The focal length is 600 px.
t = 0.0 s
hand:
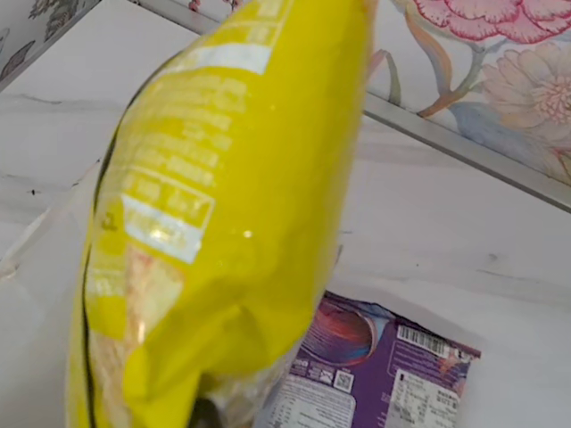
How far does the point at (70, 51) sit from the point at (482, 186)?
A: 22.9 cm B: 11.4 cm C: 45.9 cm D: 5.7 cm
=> C: 45.9 cm
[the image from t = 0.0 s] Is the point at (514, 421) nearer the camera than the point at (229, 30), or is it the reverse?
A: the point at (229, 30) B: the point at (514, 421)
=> A: the point at (229, 30)
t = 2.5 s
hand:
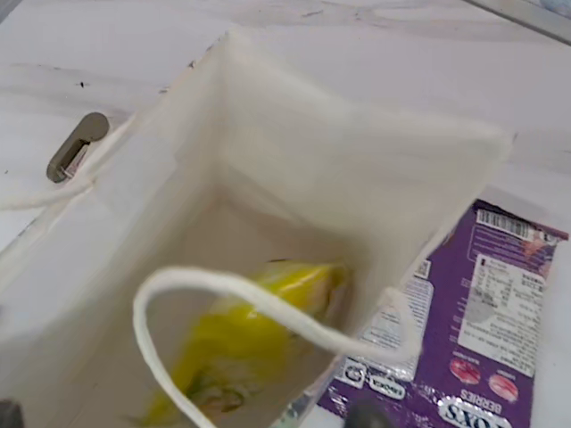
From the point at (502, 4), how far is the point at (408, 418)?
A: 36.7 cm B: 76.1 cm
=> A: 36.7 cm
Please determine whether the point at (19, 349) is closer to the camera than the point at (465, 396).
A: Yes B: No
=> A: Yes
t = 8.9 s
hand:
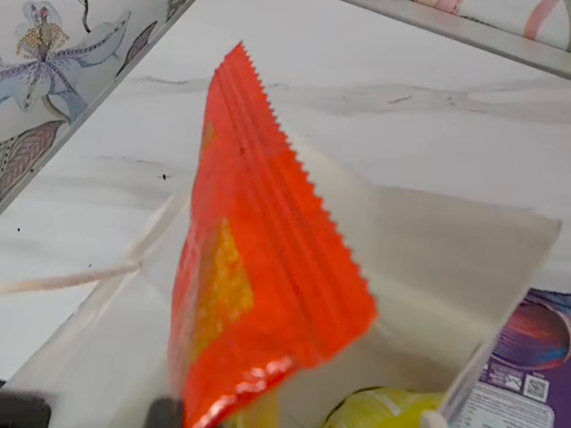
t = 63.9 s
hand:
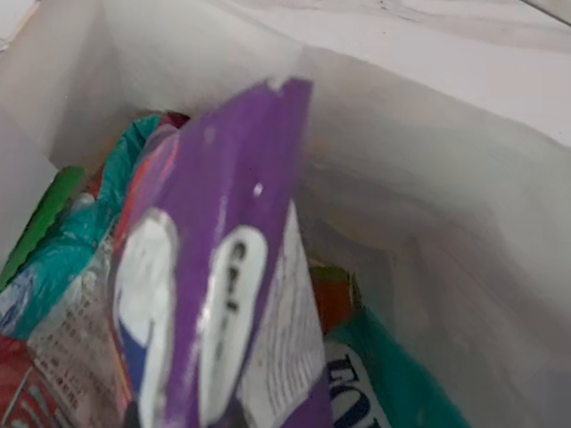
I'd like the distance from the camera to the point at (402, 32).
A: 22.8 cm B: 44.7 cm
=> B: 44.7 cm
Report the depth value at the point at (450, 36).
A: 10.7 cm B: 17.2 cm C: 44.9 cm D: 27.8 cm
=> C: 44.9 cm
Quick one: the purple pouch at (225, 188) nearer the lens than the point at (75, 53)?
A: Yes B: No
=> A: Yes
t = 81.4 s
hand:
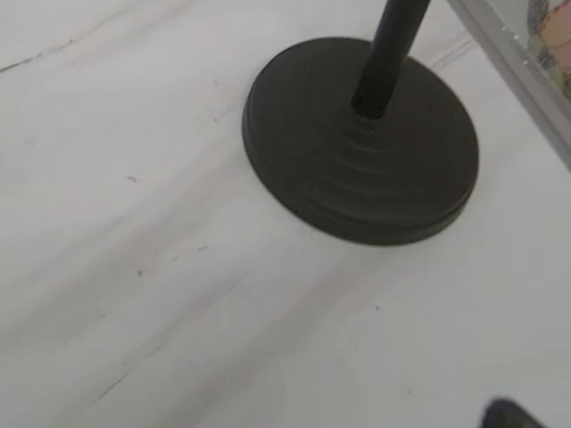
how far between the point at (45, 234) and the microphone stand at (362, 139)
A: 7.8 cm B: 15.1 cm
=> B: 15.1 cm
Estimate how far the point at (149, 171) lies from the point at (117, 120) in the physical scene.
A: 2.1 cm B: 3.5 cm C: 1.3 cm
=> B: 3.5 cm
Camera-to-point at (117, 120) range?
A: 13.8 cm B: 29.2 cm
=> B: 29.2 cm
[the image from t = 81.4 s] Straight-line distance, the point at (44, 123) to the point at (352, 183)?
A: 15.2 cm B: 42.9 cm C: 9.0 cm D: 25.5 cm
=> A: 15.2 cm
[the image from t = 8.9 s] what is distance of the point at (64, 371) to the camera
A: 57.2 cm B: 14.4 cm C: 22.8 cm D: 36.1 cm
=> C: 22.8 cm
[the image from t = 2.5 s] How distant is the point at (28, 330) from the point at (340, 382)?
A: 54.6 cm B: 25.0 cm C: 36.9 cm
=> B: 25.0 cm
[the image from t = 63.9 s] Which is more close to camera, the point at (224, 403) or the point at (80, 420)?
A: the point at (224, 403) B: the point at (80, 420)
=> A: the point at (224, 403)
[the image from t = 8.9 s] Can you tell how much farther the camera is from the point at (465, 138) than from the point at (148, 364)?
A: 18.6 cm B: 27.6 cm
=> B: 27.6 cm
